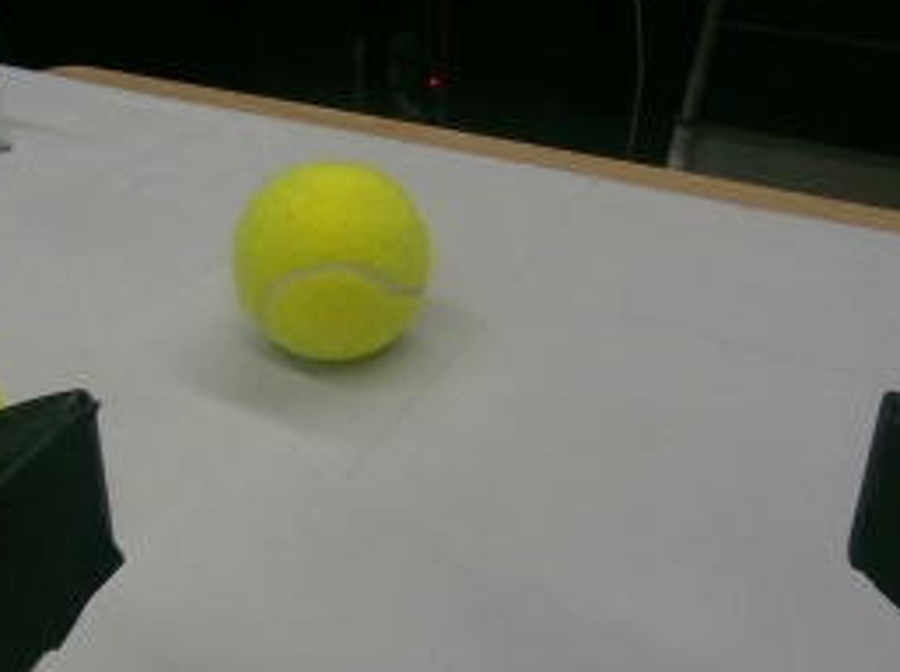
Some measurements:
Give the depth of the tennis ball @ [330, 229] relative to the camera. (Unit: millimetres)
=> 228 millimetres
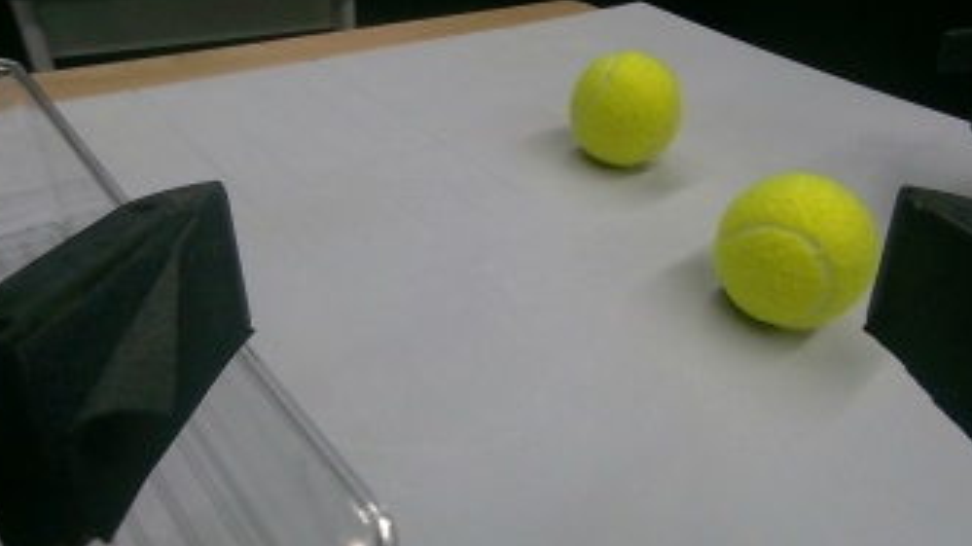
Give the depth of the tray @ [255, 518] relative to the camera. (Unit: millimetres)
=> 178 millimetres
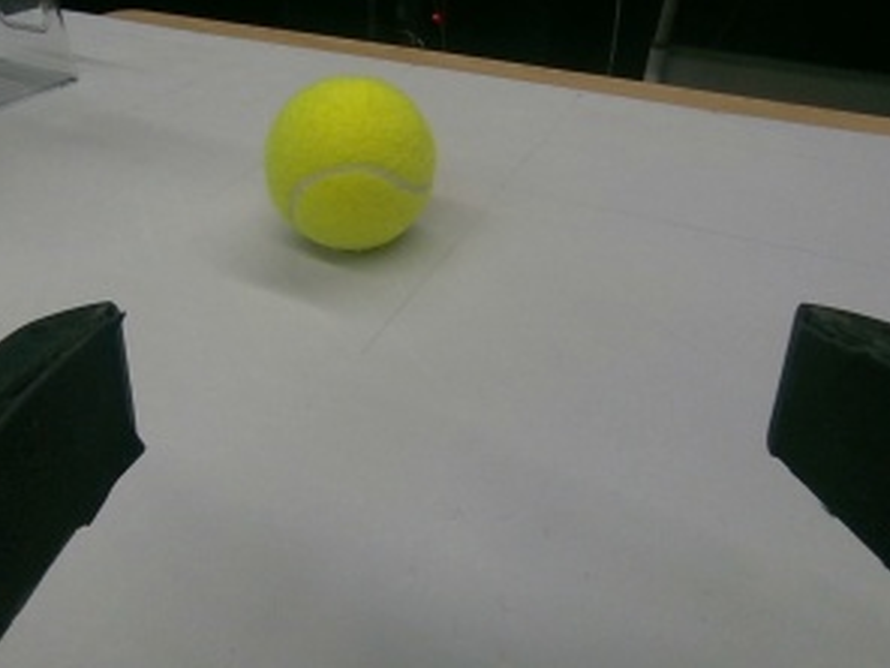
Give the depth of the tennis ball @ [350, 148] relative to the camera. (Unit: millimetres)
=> 225 millimetres
